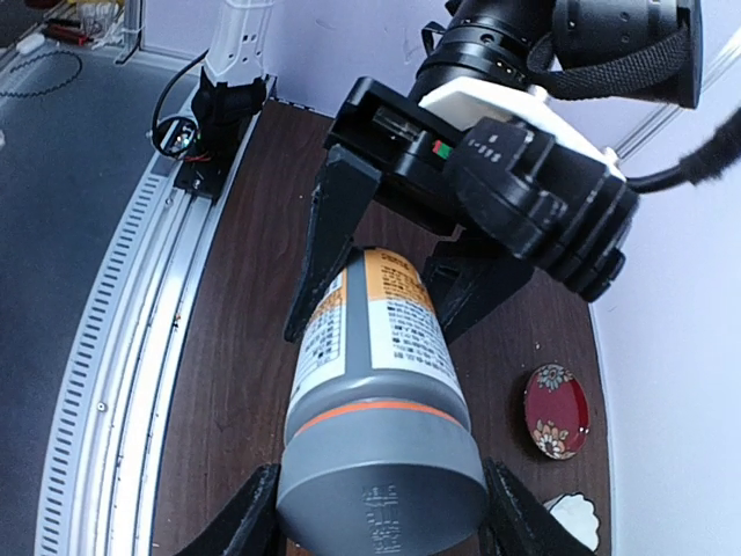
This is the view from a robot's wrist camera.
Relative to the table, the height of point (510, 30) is 40 centimeters.
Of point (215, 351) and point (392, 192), point (392, 192) is higher.
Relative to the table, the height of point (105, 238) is 0 centimeters.
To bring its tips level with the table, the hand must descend 35 centimeters.
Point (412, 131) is 36 centimeters above the table.
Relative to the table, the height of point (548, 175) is 41 centimeters.
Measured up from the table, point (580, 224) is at 41 centimeters.
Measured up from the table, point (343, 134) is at 35 centimeters.
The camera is 44 centimeters above the table.
